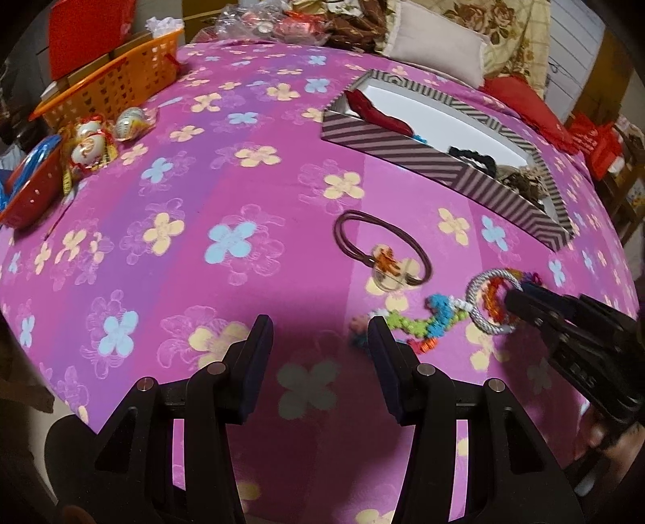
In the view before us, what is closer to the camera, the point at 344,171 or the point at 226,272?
the point at 226,272

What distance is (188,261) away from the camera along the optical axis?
0.16 m

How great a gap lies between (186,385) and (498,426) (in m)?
0.10

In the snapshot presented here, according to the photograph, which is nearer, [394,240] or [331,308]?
[331,308]

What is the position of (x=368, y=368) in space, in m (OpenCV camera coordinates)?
(0.029, 0.063, 0.138)

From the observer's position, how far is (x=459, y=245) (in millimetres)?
191

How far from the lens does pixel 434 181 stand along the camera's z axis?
0.23m

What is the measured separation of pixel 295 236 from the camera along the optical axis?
0.587ft

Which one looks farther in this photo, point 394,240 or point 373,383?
point 394,240

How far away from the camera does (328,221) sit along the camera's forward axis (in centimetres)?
18.8

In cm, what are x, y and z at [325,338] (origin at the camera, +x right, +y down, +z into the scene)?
(0.4, 4.5, 14.5)

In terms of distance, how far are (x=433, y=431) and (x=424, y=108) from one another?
0.43 m

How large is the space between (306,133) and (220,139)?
0.10 meters

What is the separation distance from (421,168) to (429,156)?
18 millimetres

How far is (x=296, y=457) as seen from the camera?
0.354ft

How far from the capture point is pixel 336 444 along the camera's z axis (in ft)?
0.37

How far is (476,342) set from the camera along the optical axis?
0.15 metres
